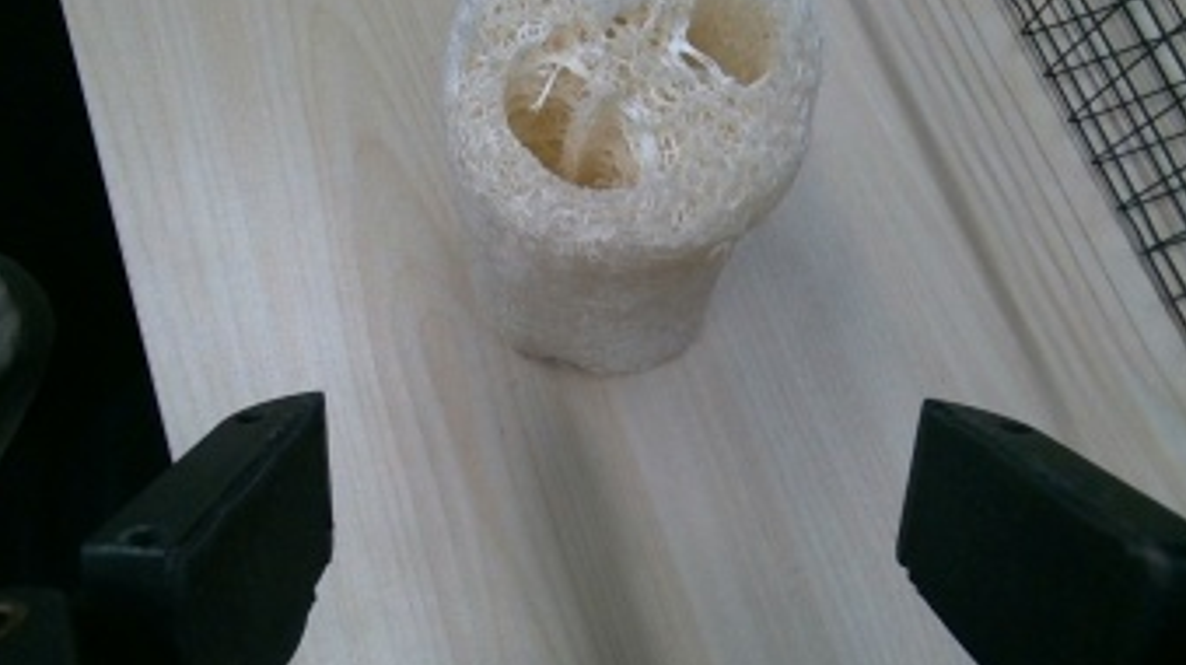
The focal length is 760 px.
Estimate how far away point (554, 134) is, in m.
0.12
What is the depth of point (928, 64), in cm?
20.1
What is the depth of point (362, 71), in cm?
20.5
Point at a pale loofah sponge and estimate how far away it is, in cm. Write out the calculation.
Pixel: (631, 71)
Endpoints: (453, 164), (799, 164)
Apparent size = 799 − 453 = 346 px
Physical size ≈ 5.5 cm
Depth = focal length × physical size / apparent size = 760 × 5.5 / 346 = 12.1 cm
